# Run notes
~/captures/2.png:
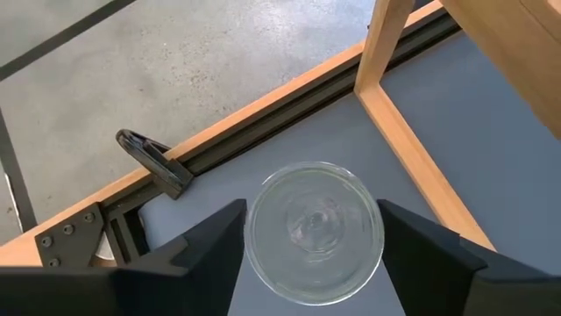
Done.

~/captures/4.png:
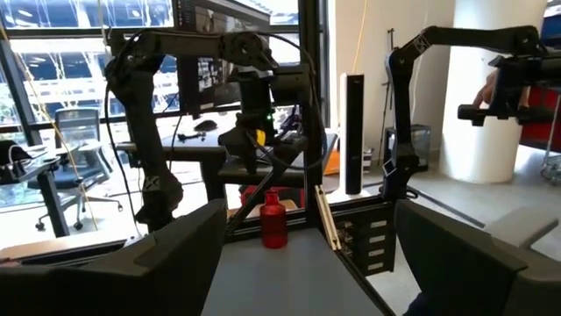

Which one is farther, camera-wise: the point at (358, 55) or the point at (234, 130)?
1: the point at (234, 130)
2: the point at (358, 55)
2

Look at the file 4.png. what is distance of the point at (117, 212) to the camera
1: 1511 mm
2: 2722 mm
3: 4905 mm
2

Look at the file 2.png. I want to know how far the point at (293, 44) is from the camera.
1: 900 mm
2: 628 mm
1

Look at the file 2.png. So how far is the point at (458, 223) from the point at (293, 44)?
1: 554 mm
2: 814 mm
2

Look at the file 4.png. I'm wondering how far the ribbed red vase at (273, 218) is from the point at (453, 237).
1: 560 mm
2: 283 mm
1

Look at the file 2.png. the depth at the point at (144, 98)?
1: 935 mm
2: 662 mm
1

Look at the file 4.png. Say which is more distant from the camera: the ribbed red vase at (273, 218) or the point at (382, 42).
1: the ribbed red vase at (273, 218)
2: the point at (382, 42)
2

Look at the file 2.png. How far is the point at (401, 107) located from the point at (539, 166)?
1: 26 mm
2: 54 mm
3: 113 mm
3

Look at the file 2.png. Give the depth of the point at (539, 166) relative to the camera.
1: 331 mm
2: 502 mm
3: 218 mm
3

